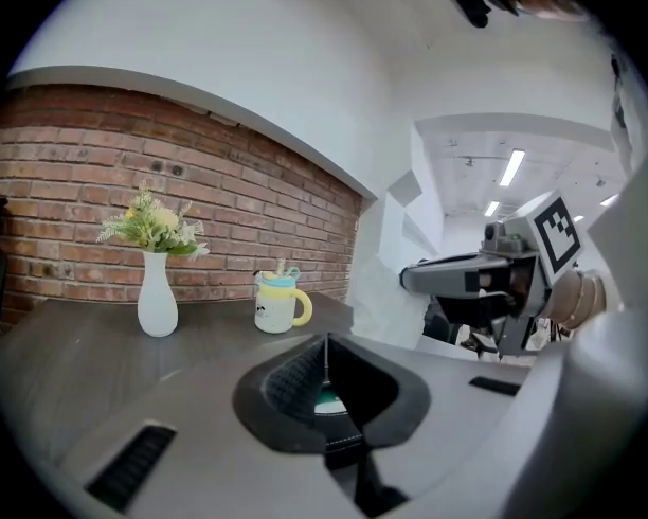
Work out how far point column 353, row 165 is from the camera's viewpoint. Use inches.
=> I'd estimate 31.1 in.
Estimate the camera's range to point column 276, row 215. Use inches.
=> Roughly 26.7 in.
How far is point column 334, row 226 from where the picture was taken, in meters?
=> It's roughly 0.962 m from the lens.
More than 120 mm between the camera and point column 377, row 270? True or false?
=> True
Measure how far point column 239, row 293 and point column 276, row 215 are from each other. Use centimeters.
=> Looks like 37.2 cm.
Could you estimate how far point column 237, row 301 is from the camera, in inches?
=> It's roughly 23.3 in from the lens.
